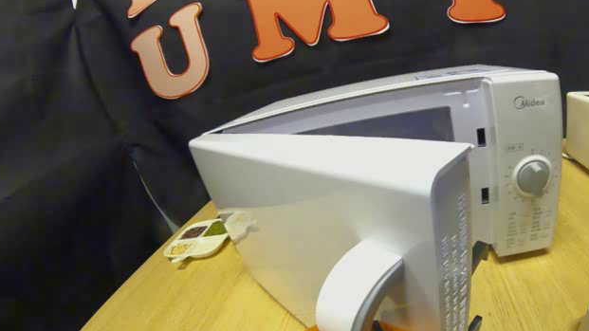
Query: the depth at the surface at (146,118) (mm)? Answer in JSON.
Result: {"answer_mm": 1032}
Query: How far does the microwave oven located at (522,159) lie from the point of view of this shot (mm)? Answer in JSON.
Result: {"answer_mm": 246}
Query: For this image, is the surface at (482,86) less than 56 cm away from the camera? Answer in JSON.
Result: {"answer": true}
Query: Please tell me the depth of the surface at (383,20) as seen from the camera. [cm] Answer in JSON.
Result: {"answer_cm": 65.5}
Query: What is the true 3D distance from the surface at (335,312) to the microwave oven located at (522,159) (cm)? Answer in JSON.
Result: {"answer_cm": 27.2}
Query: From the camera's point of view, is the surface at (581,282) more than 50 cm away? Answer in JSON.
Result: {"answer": false}
